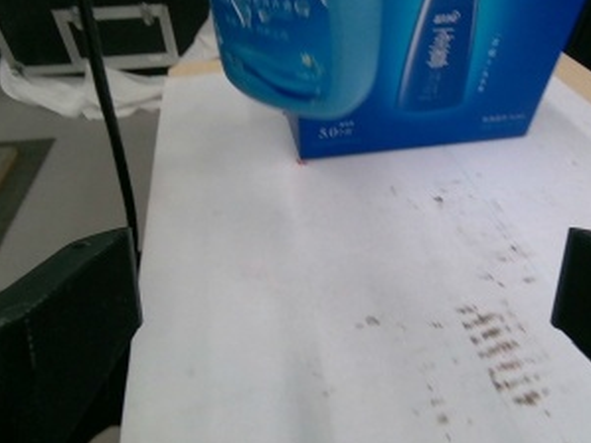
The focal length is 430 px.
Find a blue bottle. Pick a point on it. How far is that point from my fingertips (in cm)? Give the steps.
Where the fingertips would meet: at (339, 242), depth ≈ 11.2 cm
Blue bottle: at (299, 26), depth ≈ 17.1 cm
Ahead = object depth - fingertip depth = 17.1 - 11.2 = 5.9 cm
Right of the fingertips ≈ -1.1 cm
Down from the fingertips ≈ -8.3 cm
Distance = √(ahead² + right² + down²) = √(5.9² + (-1.1)² + (-8.3)²) = 10.2 cm
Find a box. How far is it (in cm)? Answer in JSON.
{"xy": [473, 32], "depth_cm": 36.3}
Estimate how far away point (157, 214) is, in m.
0.377
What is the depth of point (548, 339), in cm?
28.4
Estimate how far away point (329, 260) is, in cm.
33.7
